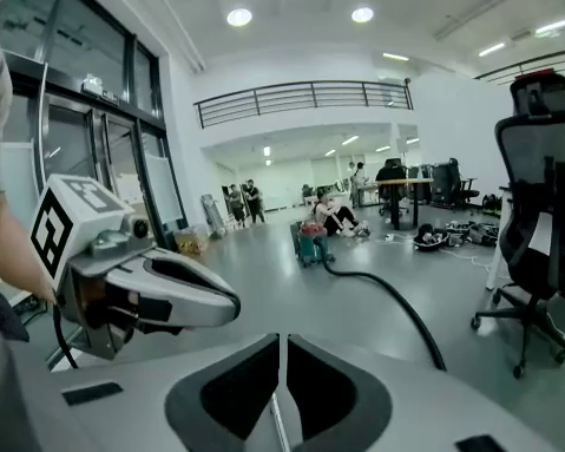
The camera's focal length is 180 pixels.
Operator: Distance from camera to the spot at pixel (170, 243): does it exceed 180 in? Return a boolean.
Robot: false
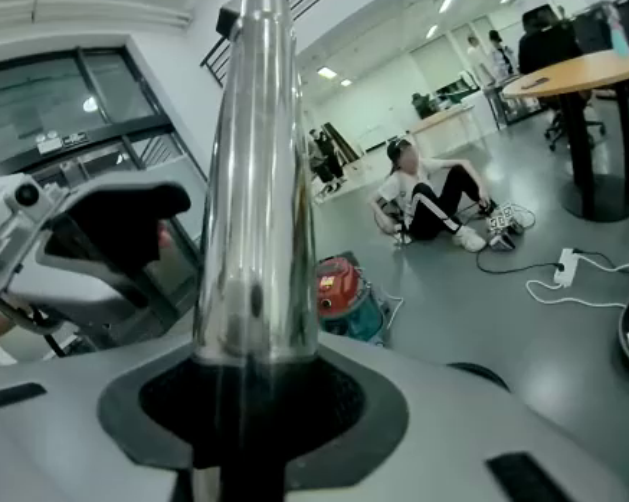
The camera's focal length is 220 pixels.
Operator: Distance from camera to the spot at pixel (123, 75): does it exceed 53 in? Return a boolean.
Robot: true
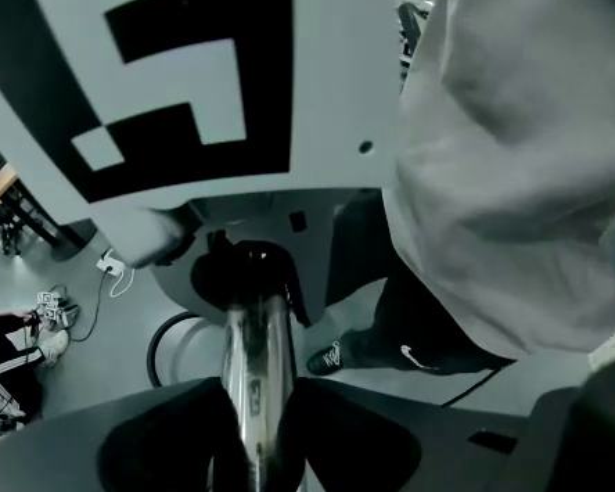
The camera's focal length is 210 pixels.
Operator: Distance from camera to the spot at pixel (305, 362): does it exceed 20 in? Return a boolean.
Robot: true
